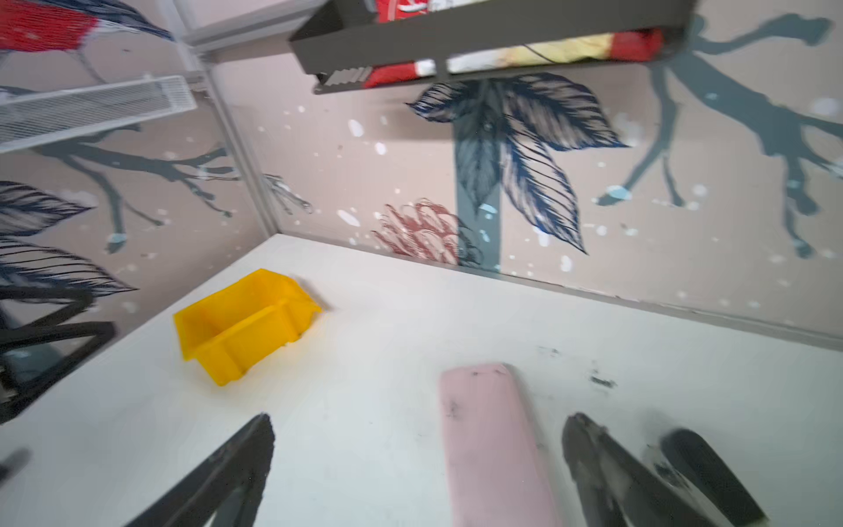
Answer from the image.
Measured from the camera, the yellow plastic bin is 0.411m away.
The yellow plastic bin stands 0.078m high.
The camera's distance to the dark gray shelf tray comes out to 0.322m.
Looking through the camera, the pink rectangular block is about 0.276m away.
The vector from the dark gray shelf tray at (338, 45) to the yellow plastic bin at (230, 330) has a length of 0.368m.
